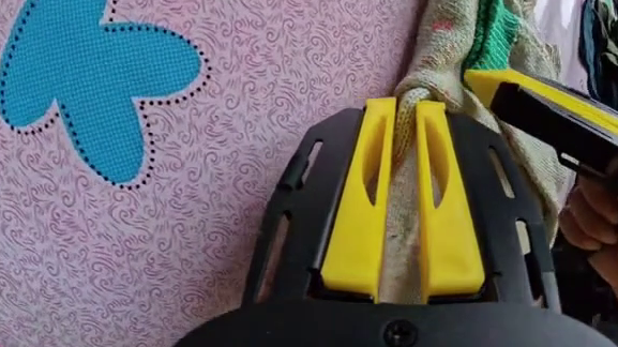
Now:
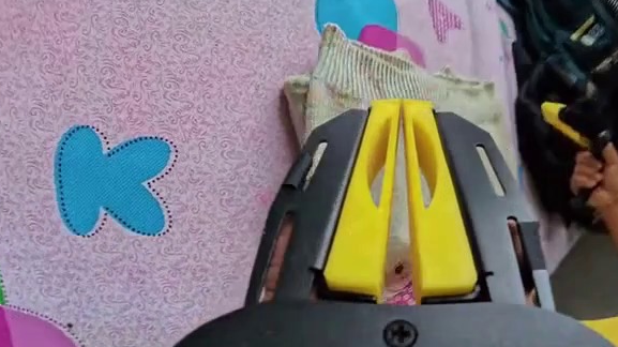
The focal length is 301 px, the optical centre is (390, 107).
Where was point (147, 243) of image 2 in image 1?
[98, 190]
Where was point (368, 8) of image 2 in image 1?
hidden
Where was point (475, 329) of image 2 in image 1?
on the gripper
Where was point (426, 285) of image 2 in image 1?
on the gripper
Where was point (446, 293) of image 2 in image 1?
on the gripper
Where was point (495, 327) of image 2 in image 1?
on the gripper
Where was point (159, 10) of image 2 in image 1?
out of view
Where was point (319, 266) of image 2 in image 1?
on the gripper
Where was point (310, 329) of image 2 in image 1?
on the gripper
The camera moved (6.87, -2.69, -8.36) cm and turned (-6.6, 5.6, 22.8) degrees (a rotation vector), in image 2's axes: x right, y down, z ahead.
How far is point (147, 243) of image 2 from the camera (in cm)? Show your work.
In image 1: (98, 190)
Lens distortion: too large to triangulate
Estimated depth ~ 17.6 cm
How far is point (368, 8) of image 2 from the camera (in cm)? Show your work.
In image 1: hidden, so can't triangulate
Estimated depth ~ 40.4 cm
